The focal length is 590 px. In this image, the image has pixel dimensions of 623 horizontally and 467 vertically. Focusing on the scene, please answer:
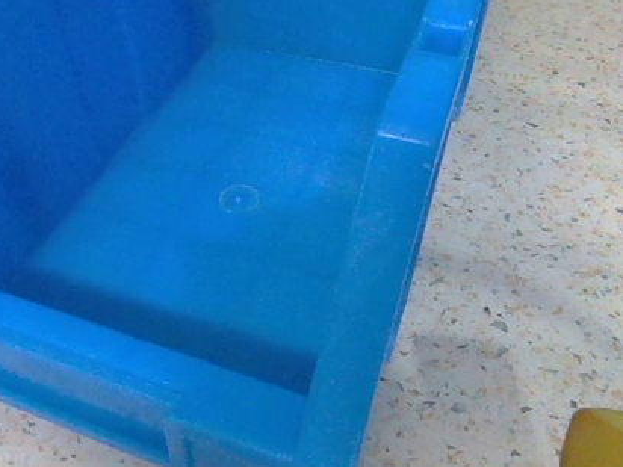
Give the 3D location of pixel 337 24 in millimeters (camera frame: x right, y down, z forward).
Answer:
(13, -103, 291)

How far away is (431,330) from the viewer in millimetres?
204

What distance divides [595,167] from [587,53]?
96mm

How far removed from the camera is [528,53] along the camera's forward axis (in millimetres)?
323

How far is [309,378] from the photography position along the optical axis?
0.187 m

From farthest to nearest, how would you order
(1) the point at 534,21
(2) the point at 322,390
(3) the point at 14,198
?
(1) the point at 534,21 > (3) the point at 14,198 > (2) the point at 322,390

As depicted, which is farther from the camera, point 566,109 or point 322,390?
point 566,109

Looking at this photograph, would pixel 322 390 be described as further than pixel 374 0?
No

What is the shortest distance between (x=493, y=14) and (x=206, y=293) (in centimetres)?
25.3

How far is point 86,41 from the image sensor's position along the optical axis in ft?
0.714

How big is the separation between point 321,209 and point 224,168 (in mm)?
48

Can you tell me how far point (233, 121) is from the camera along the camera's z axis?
276 millimetres

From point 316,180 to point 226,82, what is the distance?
0.086m

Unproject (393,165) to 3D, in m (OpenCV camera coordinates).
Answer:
(0.013, -0.011, 0.098)

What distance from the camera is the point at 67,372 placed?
0.134m

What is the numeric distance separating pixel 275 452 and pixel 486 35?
11.29 inches

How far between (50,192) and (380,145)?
163mm

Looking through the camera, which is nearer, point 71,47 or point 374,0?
point 71,47

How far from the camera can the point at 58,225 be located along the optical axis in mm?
227

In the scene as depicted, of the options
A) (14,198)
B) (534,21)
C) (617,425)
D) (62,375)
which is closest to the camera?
(617,425)

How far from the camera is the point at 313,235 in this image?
0.228m

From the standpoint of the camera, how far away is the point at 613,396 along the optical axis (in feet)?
0.622

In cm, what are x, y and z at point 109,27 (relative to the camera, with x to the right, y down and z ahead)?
(-8.1, -8.3, 22.9)
